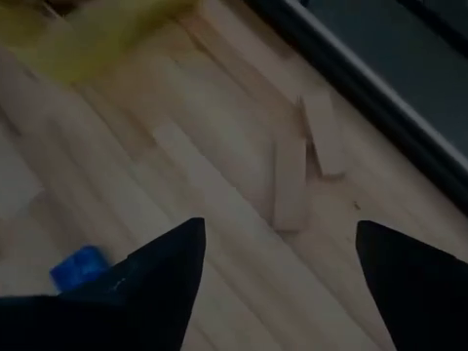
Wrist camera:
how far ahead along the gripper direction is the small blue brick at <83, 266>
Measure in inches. 3.9
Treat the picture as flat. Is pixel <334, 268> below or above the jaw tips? below
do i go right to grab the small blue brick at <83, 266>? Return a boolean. false
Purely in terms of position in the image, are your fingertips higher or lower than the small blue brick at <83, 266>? higher
